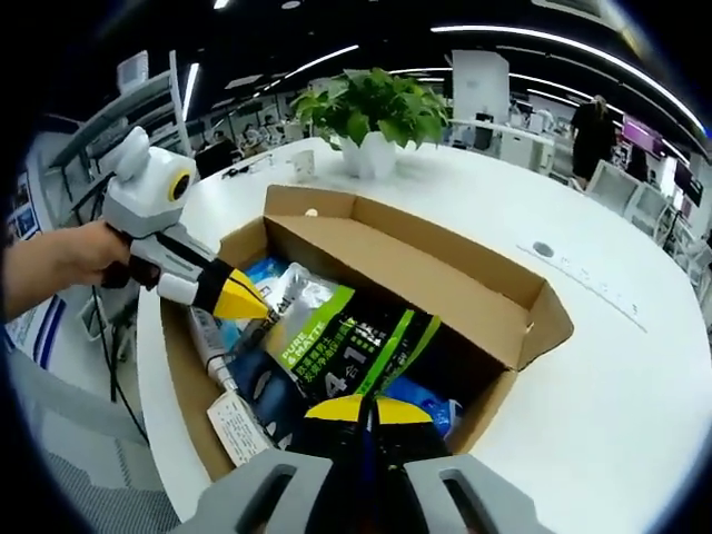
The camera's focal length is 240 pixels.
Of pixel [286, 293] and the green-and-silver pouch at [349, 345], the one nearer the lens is the green-and-silver pouch at [349, 345].
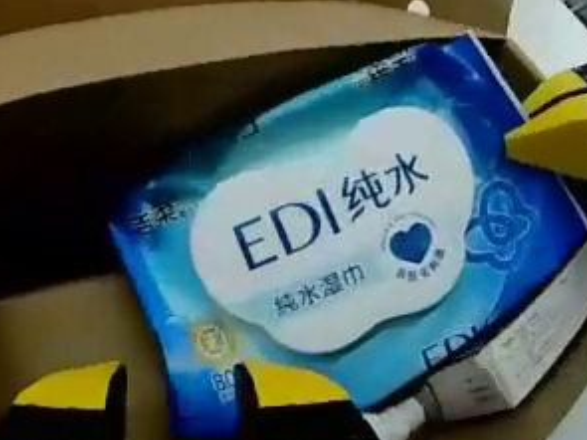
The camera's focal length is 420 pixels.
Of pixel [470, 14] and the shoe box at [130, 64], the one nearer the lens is the shoe box at [130, 64].
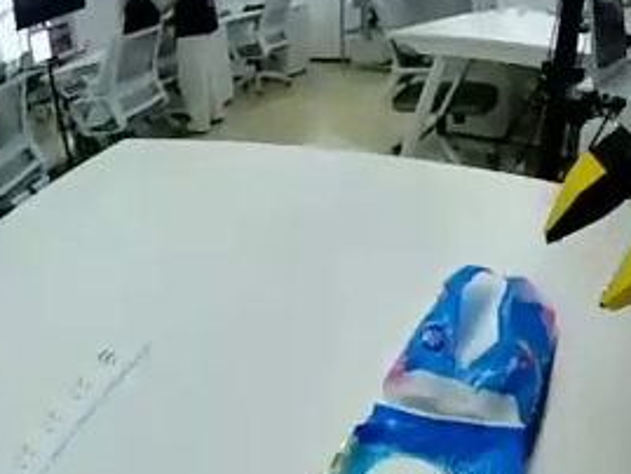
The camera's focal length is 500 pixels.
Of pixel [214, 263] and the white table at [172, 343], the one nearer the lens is the white table at [172, 343].
